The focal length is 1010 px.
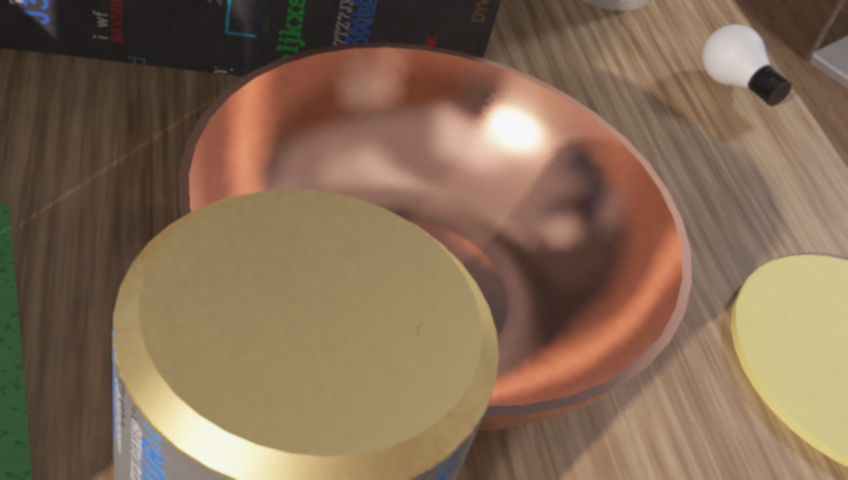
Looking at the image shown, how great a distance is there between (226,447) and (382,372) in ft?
0.093

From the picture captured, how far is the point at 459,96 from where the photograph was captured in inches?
14.63

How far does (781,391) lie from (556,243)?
9.1 centimetres

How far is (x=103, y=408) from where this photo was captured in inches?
11.34

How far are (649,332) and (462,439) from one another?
0.503ft

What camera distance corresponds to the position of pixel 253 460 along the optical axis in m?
0.150

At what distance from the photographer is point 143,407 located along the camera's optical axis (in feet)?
0.507

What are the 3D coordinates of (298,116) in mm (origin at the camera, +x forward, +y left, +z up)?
(352, 44, 43)

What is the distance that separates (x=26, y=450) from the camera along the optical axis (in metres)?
0.272

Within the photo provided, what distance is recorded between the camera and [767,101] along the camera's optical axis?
0.457m

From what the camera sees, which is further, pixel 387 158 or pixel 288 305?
pixel 387 158

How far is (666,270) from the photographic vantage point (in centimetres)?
32.0

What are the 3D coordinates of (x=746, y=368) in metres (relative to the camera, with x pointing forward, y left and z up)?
(0.350, -0.112, -0.045)

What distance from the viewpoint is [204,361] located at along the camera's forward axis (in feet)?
0.520

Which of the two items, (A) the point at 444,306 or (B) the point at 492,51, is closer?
(A) the point at 444,306

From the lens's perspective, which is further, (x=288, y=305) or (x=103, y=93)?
(x=103, y=93)

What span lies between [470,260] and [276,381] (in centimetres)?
20.1
